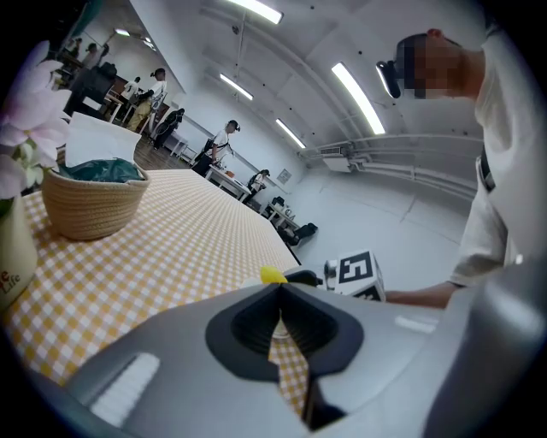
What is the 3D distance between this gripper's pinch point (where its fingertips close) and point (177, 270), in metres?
0.199

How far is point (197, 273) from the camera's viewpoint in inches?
8.41

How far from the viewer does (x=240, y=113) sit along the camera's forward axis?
3.871 m

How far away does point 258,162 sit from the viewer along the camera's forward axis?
15.475 ft

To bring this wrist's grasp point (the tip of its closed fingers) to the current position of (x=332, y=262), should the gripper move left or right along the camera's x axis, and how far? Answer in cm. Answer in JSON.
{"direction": "right", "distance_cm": 9.4}

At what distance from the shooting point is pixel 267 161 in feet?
15.754

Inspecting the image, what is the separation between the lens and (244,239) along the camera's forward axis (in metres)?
0.501

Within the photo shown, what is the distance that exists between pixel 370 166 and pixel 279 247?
277.1 cm

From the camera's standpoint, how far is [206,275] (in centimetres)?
22.5

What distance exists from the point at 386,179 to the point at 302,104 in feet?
9.335

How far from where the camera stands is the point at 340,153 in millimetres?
2807

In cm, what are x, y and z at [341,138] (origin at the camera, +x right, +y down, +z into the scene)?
(179.7, -222.4, 302.2)

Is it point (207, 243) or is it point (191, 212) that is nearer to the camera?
point (207, 243)

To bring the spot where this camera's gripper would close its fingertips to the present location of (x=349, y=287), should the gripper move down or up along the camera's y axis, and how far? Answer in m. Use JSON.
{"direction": "down", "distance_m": 0.044}

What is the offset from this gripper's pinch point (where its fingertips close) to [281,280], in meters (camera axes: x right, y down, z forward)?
(0.001, 0.055, 0.102)

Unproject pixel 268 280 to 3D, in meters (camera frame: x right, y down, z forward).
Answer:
(-0.013, 0.106, 0.209)

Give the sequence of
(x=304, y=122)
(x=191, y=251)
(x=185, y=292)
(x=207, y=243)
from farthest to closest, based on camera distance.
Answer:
1. (x=304, y=122)
2. (x=207, y=243)
3. (x=191, y=251)
4. (x=185, y=292)

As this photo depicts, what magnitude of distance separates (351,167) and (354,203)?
1.015 metres

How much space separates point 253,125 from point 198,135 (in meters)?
2.043

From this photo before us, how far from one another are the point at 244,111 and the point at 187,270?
555.0 cm

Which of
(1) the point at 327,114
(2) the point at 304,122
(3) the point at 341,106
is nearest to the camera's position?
(3) the point at 341,106

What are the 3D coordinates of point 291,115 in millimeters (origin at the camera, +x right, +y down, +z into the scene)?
(476, -3216, 3376)

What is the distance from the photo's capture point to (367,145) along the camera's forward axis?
2469 millimetres

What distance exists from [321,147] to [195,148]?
14.342 feet

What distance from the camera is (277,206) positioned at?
151.18 inches

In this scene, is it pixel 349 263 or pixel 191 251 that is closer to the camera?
pixel 349 263

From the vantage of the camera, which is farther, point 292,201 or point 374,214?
point 292,201
